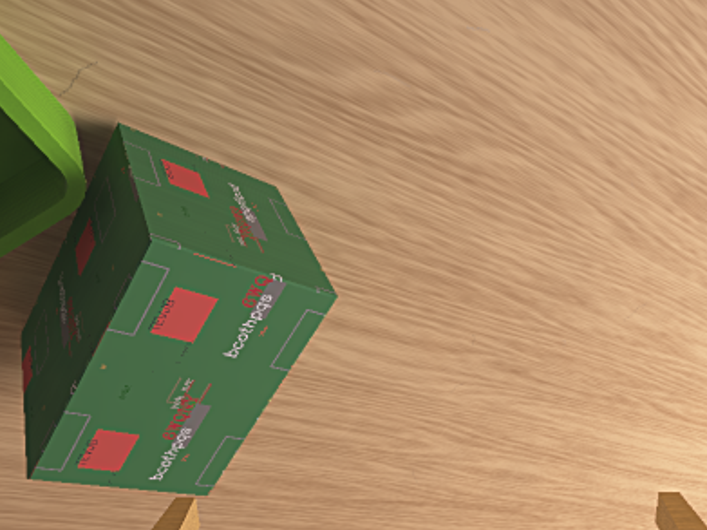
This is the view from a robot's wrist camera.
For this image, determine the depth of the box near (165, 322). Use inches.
Roughly 10.6 inches from the viewpoint.
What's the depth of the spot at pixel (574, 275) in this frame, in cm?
The spot at pixel (574, 275) sits about 47.3 centimetres away.
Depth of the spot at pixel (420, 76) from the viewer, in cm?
35.5 centimetres or so.
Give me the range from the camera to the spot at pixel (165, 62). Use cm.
Its depth is about 31.3 centimetres.
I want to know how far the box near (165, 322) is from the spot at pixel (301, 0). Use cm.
Straight line: 14.7 centimetres.
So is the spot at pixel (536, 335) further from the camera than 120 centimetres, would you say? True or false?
false
